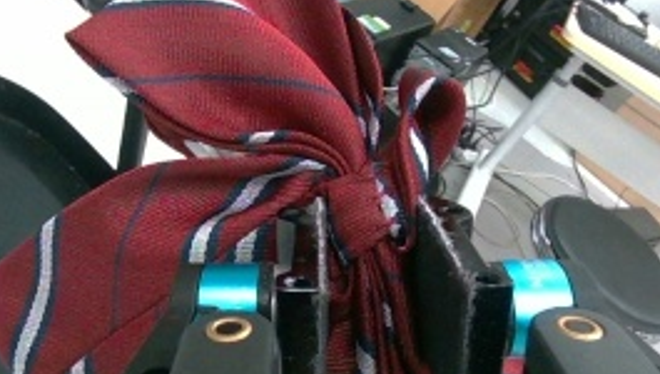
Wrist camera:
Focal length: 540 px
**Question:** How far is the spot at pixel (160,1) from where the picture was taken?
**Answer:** 100 mm

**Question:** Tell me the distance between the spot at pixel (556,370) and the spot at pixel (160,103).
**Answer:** 79 mm

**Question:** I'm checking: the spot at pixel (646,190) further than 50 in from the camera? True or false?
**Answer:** True

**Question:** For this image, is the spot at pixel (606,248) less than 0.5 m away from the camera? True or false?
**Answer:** False

